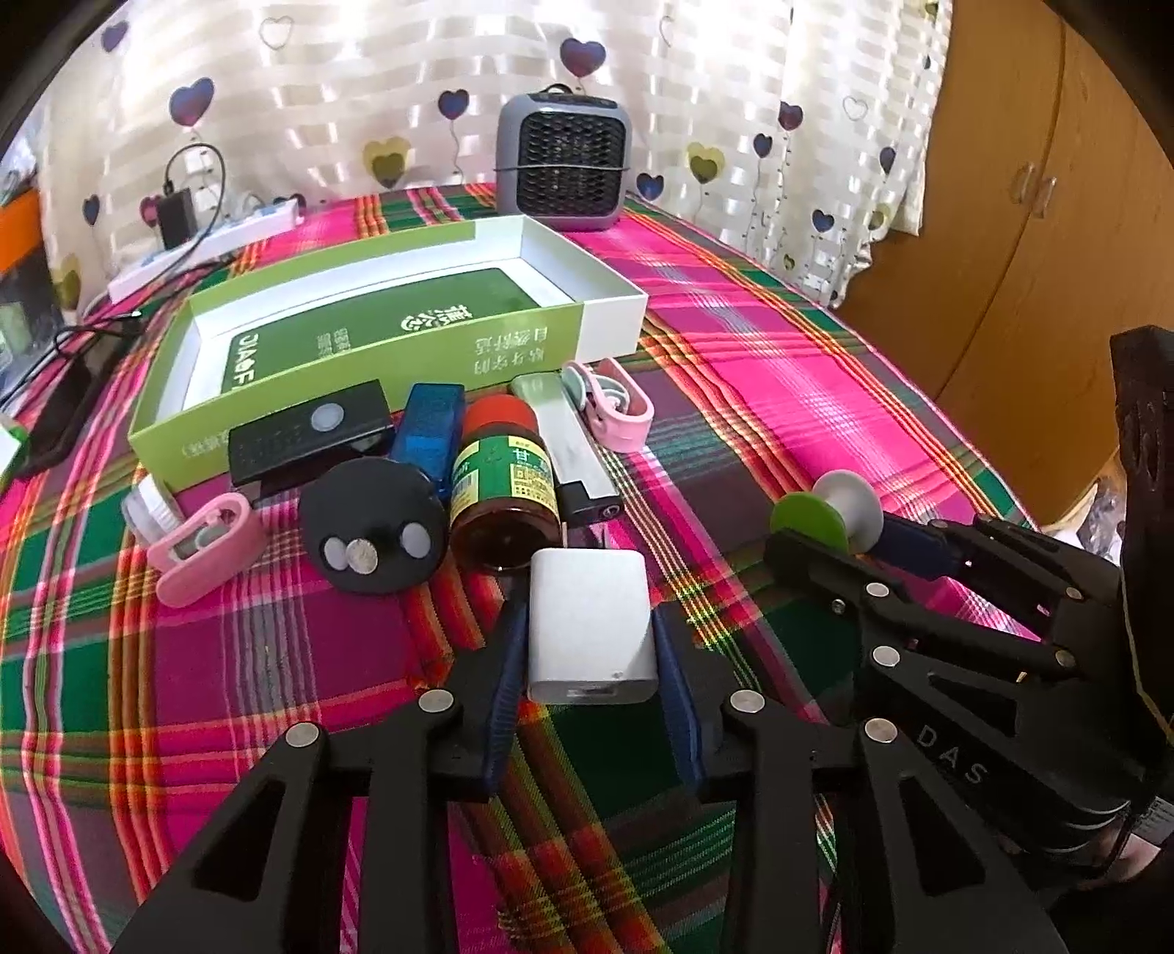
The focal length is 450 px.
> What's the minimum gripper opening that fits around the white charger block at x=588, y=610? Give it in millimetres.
31 millimetres wide.
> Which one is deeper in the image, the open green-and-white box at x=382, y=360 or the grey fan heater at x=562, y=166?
It's the grey fan heater.
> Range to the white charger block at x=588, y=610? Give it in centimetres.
About 11.2 centimetres.
